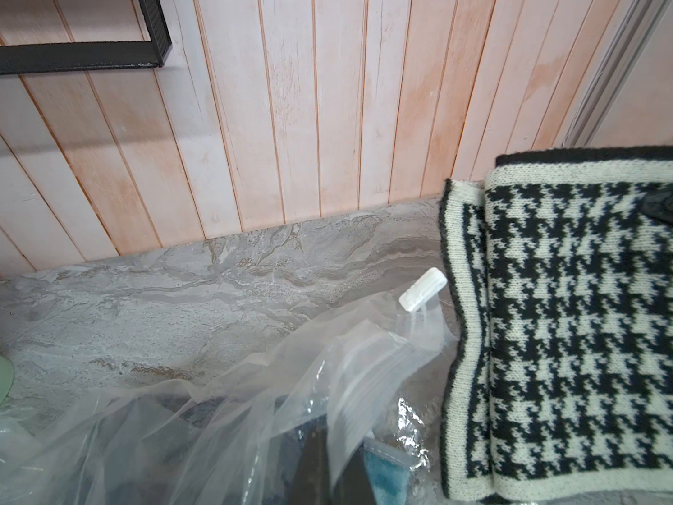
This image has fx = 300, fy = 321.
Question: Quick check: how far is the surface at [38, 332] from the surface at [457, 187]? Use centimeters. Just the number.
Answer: 49.1

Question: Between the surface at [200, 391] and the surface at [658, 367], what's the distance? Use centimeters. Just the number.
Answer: 38.1

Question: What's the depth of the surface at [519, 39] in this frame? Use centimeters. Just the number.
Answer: 49.7

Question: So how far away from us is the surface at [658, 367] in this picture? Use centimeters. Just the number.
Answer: 21.5

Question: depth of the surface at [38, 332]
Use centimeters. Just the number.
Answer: 35.9

